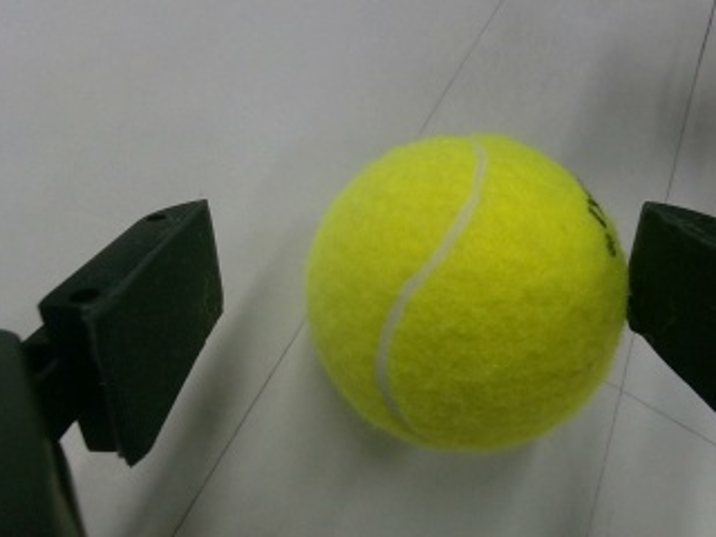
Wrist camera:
Between pixel (428, 334) and pixel (350, 90), which is at greater depth?
Answer: Pixel (350, 90)
Tell me how far it is between pixel (432, 204) and pixel (350, 90). [cm]
Answer: 10.1 centimeters
Distance from camera to pixel (390, 343): does it exceed 20 centimeters?
Answer: Nope
Can you tell how much farther the camera is from pixel (591, 455) than from pixel (432, 204), in cm?
Answer: 5.1 centimeters
